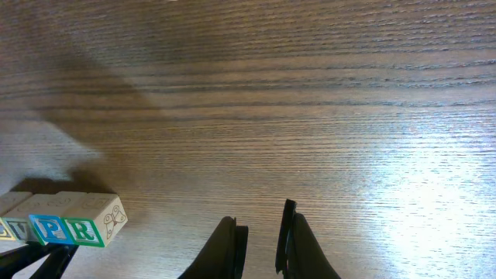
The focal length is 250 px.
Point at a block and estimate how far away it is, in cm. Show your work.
Location: (95, 219)
Opposite edges: (80, 200), (112, 239)
Span in the image = √((112 - 80)² + (239 - 200)²) = 50 px
Actual span ≈ 4.0 cm
Depth = focal length · actual span / span in the image = 250 · 4.0 / 50 = 20.0 cm
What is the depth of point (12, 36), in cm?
16.6
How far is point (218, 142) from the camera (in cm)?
17.1
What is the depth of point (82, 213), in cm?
19.2
